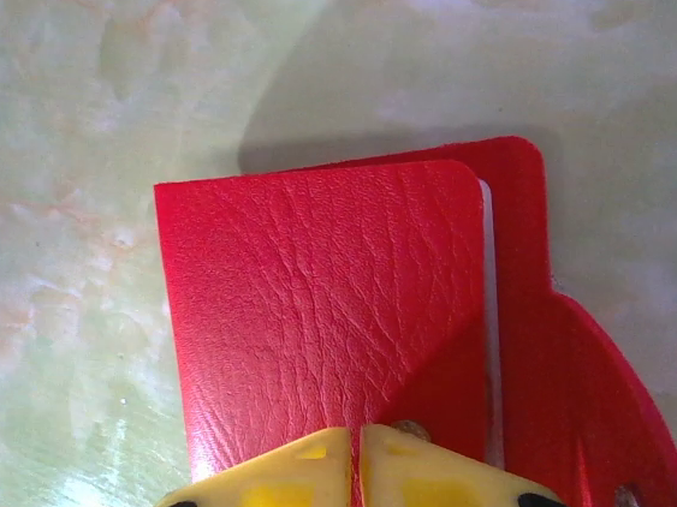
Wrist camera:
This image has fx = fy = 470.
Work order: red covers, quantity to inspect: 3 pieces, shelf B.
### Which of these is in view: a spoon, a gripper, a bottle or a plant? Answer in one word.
Gripper

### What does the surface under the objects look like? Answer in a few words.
Pale green, marble-patterned surface

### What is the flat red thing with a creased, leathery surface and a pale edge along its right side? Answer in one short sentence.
It looks like a small booklet or notebook with a red leather-like cover.

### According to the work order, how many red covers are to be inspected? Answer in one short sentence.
The work order says 3 pieces are to be inspected.

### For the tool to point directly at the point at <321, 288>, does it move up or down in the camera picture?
up

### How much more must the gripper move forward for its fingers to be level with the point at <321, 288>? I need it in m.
0.013 metres

